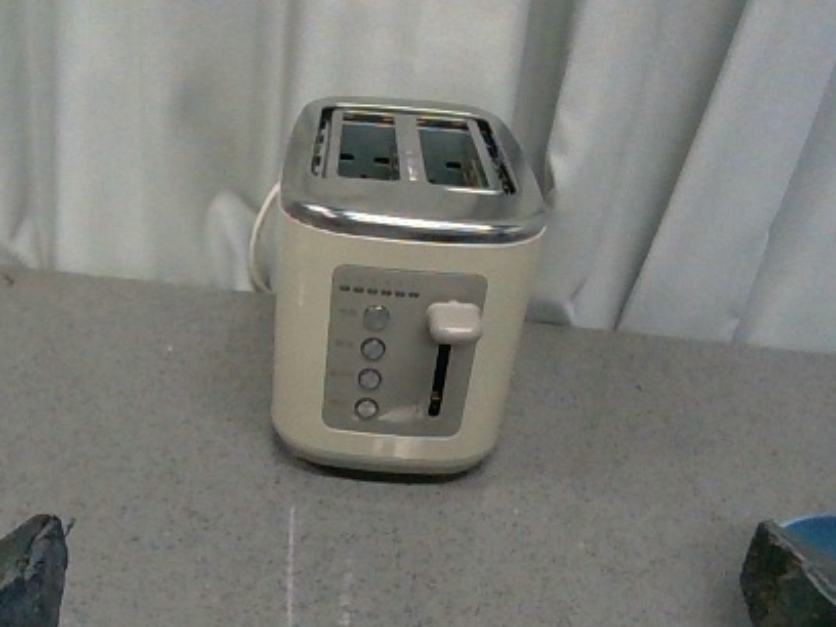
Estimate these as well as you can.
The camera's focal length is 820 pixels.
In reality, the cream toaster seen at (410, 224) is 5.7 in wide.
